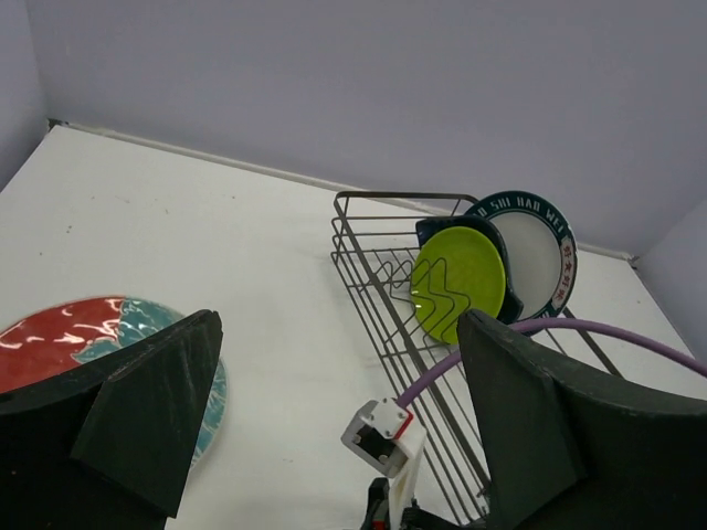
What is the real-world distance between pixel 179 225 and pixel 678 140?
848mm

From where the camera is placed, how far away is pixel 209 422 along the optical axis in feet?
1.280

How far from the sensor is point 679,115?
0.725m

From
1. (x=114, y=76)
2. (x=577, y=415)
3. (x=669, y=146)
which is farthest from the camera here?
(x=669, y=146)

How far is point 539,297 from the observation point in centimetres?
53.3

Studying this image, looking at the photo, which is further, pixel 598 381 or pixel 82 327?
pixel 82 327

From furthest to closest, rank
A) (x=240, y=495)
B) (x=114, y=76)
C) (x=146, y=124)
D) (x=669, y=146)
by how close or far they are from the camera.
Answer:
(x=669, y=146)
(x=146, y=124)
(x=114, y=76)
(x=240, y=495)

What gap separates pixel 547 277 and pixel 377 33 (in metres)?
0.402

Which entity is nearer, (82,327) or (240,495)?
(240,495)

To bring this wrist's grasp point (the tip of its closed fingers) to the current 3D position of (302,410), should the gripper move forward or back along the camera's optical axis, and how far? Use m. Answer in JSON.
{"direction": "forward", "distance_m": 0.299}

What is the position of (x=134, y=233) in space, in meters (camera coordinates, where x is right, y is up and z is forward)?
(-0.275, 0.047, 0.531)

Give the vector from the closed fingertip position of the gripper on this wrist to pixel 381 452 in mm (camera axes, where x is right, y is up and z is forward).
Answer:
(21, -90, 104)

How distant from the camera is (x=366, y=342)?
1.765 feet

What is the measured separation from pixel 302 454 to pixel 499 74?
1.954ft

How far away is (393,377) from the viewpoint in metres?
0.516

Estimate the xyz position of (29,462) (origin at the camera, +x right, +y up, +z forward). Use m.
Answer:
(-0.049, -0.029, 0.065)

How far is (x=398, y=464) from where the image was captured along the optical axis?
0.251m

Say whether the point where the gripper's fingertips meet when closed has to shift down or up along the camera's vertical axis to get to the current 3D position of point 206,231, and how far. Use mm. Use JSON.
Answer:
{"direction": "up", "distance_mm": 70}

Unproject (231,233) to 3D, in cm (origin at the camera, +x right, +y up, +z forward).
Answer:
(-17.0, 5.1, 58.8)

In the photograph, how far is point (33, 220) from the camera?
0.494 metres

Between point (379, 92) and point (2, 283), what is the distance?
1.759ft

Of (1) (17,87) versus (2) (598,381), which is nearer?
(2) (598,381)

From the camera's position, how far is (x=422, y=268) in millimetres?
605

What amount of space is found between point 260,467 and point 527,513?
13.86 inches

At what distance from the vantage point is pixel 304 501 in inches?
15.35

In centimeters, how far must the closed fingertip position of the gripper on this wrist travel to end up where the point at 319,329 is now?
38.4

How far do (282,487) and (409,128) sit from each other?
0.556 m
